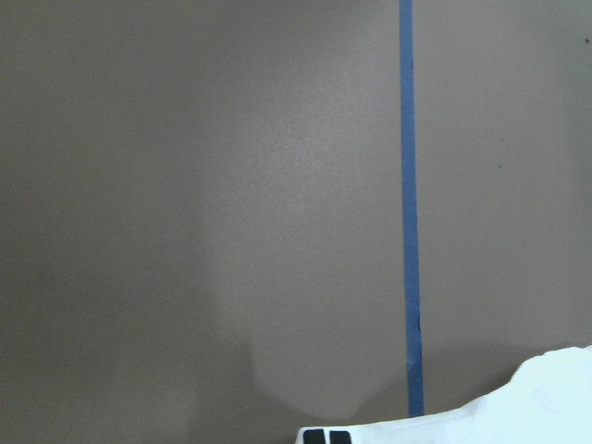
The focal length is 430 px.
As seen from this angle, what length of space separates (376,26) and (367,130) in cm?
7.2

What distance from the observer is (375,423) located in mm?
203

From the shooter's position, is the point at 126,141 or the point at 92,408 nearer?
the point at 92,408

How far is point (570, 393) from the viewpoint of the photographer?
0.259m

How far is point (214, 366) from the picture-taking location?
18.6cm

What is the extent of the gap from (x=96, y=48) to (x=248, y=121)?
0.247 ft

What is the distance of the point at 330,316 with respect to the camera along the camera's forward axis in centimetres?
21.3

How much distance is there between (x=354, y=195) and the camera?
234 millimetres

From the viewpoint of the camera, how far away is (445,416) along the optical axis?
211mm

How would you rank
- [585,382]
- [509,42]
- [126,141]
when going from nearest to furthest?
1. [126,141]
2. [585,382]
3. [509,42]

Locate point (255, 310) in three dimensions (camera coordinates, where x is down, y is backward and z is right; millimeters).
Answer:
(40, -199, -19)

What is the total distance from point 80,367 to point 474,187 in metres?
0.236

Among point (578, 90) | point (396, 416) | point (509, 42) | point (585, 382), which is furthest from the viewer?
point (578, 90)

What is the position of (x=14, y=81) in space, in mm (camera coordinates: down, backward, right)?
(-59, -178, -117)

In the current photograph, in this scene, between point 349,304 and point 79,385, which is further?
point 349,304

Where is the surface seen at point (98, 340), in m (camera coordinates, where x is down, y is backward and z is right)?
(0.046, -0.171, -0.079)

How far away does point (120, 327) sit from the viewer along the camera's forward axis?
0.573ft

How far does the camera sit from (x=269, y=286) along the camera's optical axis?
204 millimetres

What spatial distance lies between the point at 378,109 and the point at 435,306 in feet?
0.386

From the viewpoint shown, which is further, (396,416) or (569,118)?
(569,118)

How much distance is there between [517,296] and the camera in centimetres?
26.7

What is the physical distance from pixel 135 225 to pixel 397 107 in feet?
0.541

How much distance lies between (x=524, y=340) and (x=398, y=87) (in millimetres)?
173
